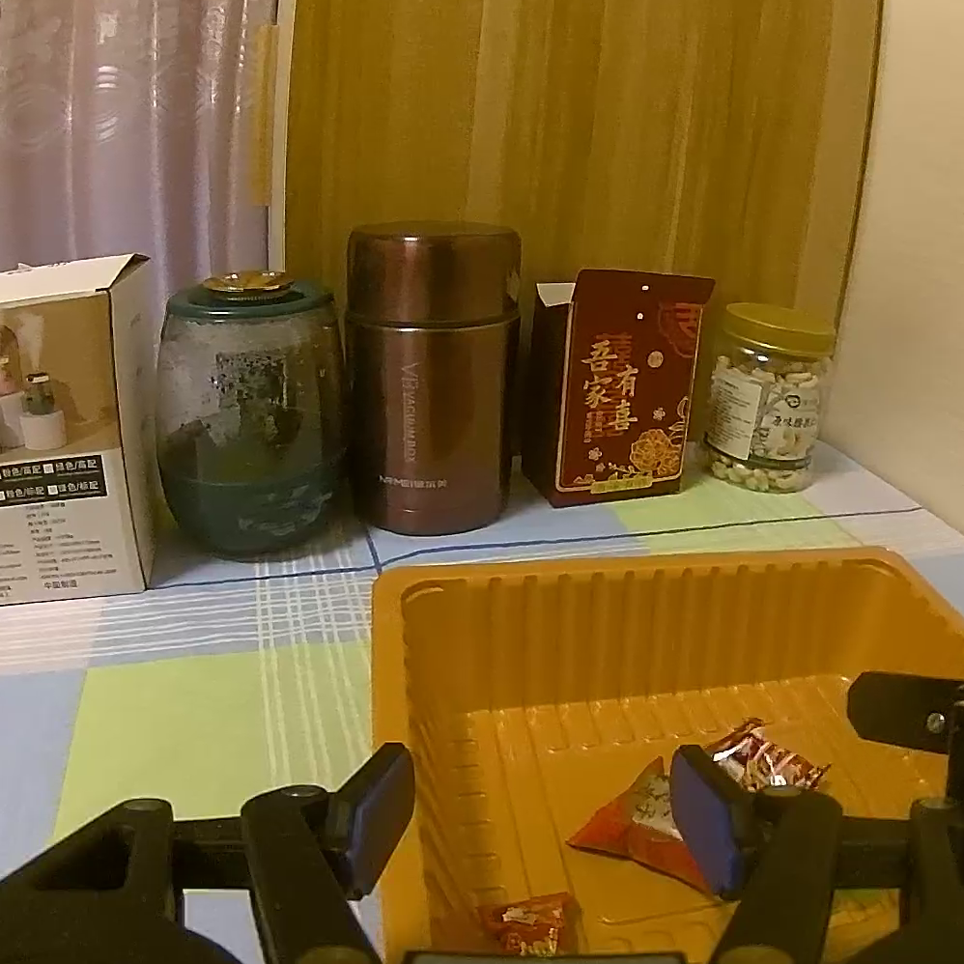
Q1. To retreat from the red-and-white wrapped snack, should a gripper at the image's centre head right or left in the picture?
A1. left

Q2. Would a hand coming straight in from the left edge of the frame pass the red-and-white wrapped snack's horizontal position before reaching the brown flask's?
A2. no

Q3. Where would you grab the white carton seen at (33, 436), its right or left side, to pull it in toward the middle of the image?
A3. right

